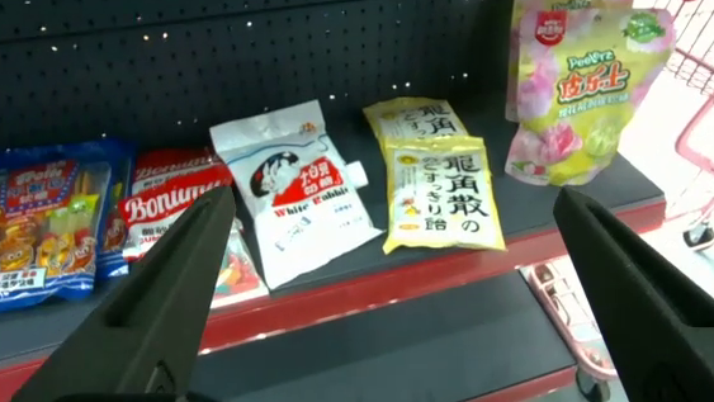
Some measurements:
[request] What is the distance between the camera and the point at (113, 217)? In centimetres, please. Return JSON.
[reply] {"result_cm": 47.6}
[request] Can you estimate how far the point at (113, 217) is from the point at (149, 15)? In centimetres, please. Return JSON.
[reply] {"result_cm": 23.1}
[request] Give me the difference in range between the point at (386, 56) and the point at (149, 15), the first being farther. In centimetres, please. Return JSON.
[reply] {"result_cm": 11.5}
[request] Estimate how far from the lens the point at (31, 118) is. In centimetres, please. Return JSON.
[reply] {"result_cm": 51.7}
[request] Work out how far the point at (362, 102) is from the camera's viewpoint. In centimetres, please. Return JSON.
[reply] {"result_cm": 63.8}
[request] What depth would a depth sensor at the camera report for the point at (159, 58)? In centimetres, please. Return JSON.
[reply] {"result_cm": 51.6}
